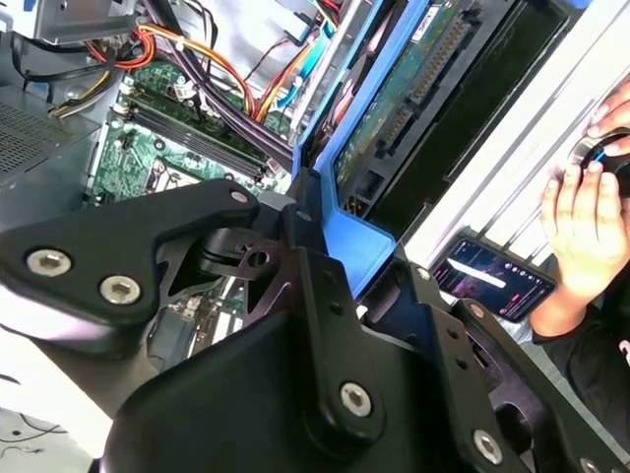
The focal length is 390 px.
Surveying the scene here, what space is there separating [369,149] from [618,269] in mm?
454

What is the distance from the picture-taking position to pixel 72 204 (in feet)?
1.318

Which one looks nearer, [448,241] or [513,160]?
[513,160]

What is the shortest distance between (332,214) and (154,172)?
325mm

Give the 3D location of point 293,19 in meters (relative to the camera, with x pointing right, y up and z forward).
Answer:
(-0.018, 0.193, 0.347)

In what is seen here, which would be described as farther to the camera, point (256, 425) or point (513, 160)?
point (513, 160)

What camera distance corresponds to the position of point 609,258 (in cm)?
41.2

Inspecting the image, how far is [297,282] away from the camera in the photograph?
8.8 cm

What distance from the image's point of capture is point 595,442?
84mm

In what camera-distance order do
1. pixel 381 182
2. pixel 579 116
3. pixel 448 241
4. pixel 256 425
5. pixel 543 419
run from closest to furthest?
pixel 256 425 → pixel 543 419 → pixel 381 182 → pixel 579 116 → pixel 448 241

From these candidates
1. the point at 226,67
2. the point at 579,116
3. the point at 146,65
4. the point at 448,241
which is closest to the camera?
the point at 226,67

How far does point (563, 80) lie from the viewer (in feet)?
1.241

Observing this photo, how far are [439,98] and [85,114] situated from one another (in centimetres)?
38.2

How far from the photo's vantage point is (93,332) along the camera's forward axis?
62mm

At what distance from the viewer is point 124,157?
39.4 cm

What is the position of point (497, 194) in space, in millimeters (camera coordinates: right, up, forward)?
(208, 45, 440)

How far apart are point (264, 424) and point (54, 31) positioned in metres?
0.263

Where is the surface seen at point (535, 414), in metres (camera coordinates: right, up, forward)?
(0.052, -0.042, 0.090)

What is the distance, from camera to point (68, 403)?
6.4 centimetres

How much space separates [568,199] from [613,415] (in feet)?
1.236

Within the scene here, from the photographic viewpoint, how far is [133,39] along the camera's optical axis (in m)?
0.324

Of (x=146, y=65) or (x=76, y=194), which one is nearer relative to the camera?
(x=146, y=65)

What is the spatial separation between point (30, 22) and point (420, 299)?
0.243 metres
